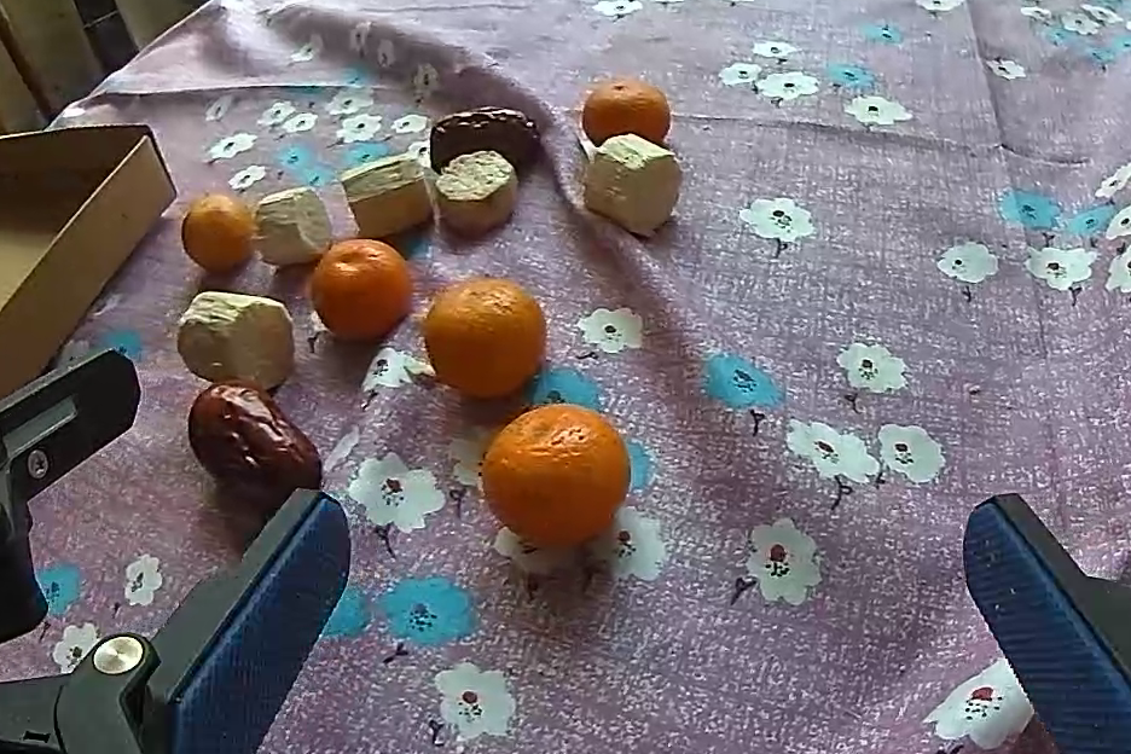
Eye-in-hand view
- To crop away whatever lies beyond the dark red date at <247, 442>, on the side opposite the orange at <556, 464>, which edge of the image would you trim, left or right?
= left
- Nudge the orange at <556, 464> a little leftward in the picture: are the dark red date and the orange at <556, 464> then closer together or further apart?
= closer together
